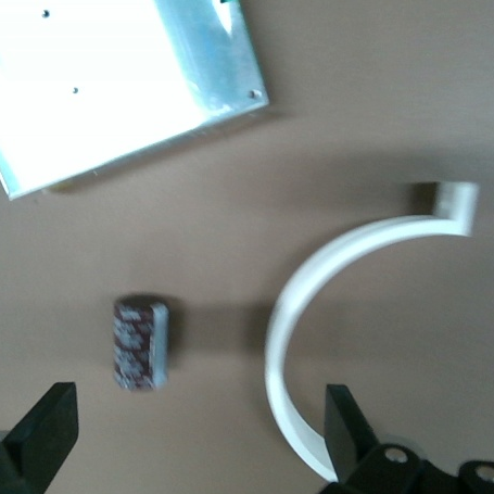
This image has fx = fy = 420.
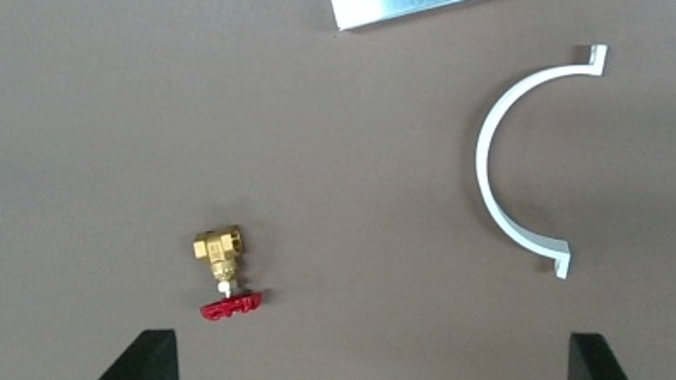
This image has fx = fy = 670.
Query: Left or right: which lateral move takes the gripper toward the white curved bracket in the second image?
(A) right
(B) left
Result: (A)
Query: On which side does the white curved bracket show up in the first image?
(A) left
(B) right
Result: (B)
